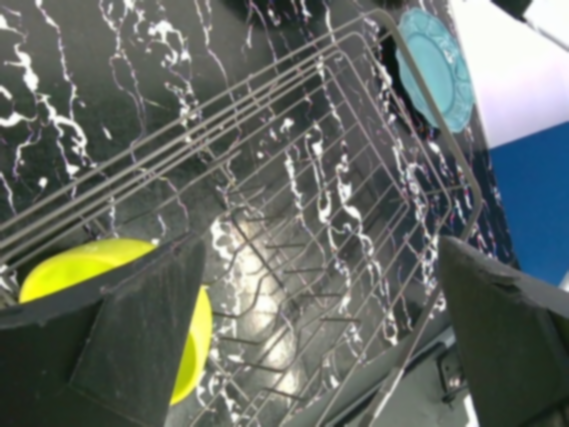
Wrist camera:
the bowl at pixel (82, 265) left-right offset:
12.9cm left
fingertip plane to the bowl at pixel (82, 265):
2.3cm
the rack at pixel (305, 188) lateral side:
Left
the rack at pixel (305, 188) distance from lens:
44.2cm
